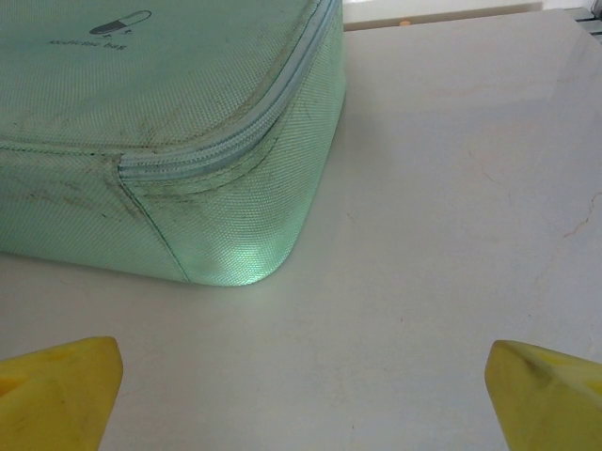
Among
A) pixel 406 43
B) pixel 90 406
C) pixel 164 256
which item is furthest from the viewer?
pixel 406 43

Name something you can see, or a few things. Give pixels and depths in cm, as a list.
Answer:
- mint-green zip case (160,131): 13.3 cm

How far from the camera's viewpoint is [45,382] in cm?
6.9

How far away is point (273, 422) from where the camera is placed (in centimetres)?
14.8

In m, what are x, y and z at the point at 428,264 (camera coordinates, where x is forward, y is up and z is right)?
(0.186, -0.020, 0.065)

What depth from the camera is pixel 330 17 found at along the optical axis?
0.691 ft

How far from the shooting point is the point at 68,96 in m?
0.159

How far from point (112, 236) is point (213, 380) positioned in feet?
0.254

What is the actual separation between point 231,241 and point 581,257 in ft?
0.553

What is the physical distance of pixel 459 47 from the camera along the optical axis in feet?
1.062

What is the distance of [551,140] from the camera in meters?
0.233

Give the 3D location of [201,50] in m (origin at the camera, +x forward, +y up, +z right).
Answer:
(0.170, 0.081, -0.045)

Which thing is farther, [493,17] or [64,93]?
[493,17]

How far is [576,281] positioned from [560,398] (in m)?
0.130

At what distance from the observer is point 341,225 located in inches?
8.17

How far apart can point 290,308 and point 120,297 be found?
0.089 metres

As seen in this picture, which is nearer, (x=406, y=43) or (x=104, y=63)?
(x=104, y=63)

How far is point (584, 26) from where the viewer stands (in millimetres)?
352
